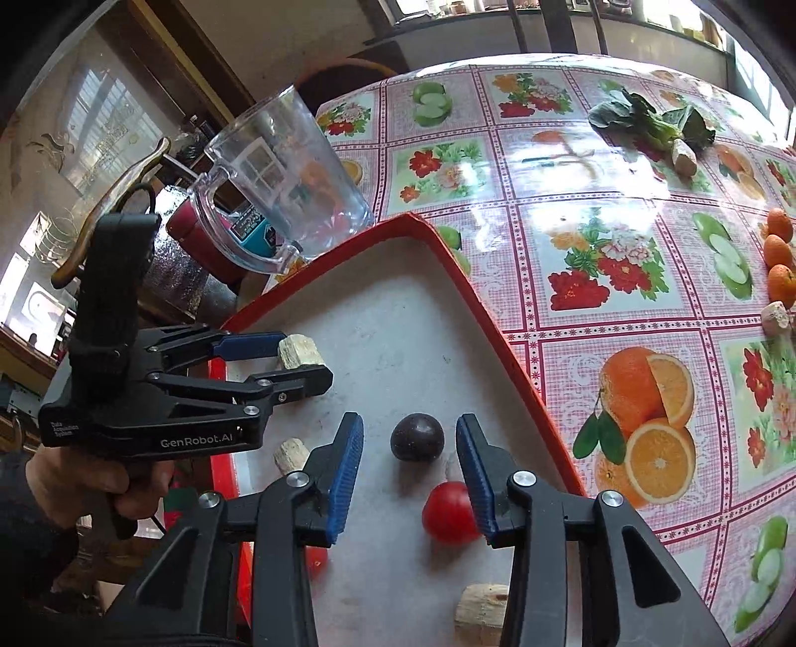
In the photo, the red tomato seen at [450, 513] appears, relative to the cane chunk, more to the right.
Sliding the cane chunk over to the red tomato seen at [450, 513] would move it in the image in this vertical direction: down.
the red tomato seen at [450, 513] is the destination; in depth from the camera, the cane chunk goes closer
